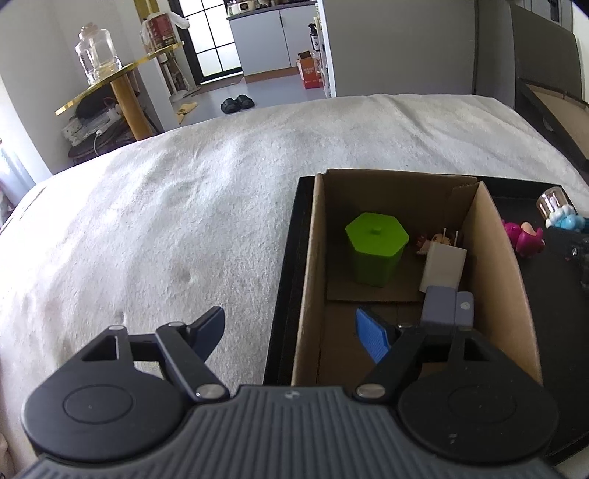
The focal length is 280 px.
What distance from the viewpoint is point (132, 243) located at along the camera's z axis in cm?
36.9

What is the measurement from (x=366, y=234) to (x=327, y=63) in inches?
60.03

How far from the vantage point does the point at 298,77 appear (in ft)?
7.085

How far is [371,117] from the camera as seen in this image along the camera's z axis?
1.661 ft

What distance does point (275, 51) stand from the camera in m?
2.097

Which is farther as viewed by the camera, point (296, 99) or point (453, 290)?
point (296, 99)

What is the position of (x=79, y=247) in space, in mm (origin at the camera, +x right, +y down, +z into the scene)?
(-400, 4, 408)

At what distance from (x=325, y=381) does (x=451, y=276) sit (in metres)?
0.135

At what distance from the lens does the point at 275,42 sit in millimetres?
2022

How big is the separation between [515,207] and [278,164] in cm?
37.5

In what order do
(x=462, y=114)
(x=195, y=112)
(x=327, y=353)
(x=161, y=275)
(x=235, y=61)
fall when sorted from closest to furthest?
1. (x=327, y=353)
2. (x=161, y=275)
3. (x=462, y=114)
4. (x=195, y=112)
5. (x=235, y=61)

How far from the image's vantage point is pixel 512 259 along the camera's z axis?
0.469 ft

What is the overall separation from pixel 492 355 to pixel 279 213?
303mm

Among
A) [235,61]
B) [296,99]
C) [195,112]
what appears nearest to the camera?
[296,99]

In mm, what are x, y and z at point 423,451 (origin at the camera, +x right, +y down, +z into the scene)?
(26, 41, 38)

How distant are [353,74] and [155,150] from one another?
3.899 ft

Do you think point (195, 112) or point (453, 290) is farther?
point (195, 112)

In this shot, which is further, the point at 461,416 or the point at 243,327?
the point at 243,327

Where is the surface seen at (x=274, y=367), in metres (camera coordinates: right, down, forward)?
(-0.013, 0.100, 0.207)

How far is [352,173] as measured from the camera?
0.714 ft

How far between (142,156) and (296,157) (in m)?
0.428

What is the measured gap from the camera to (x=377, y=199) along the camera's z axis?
9.07 inches

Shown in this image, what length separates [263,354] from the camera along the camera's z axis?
227mm
